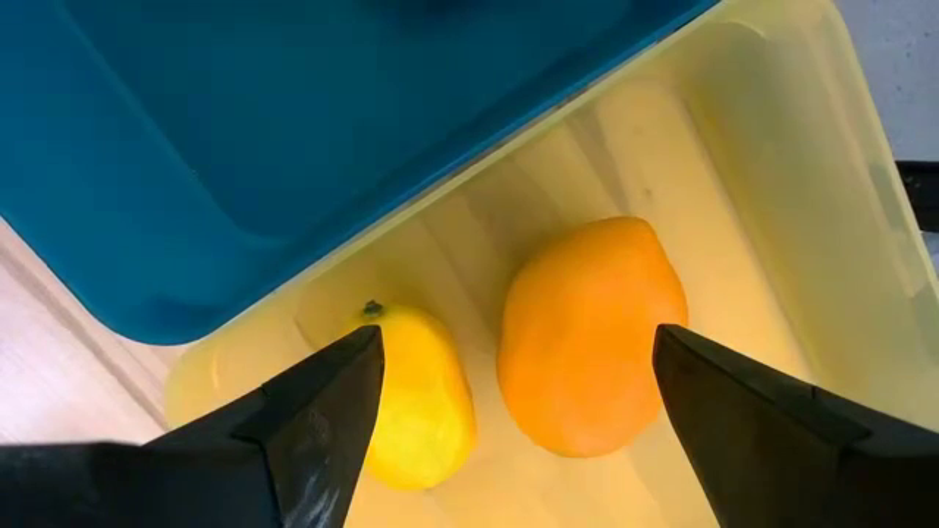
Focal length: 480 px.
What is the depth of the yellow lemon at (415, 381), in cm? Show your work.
Physical size: about 6.0 cm
Opposite edges: (409, 307), (424, 488)
Size in pixels = sqrt((424 - 409)^2 + (488 - 307)^2) = 182 px
Depth = focal length * physical size / size in pixels = 480 * 6.0 / 182 = 15.8 cm
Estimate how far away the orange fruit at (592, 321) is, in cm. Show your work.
Physical size: about 7.2 cm
Opposite edges: (553, 450), (625, 218)
Size in pixels = sqrt((625 - 553)^2 + (450 - 218)^2) = 243 px
Depth = focal length * physical size / size in pixels = 480 * 7.2 / 243 = 14.2 cm
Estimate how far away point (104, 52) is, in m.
0.15
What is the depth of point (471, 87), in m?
0.17
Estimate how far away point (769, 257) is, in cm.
18.7
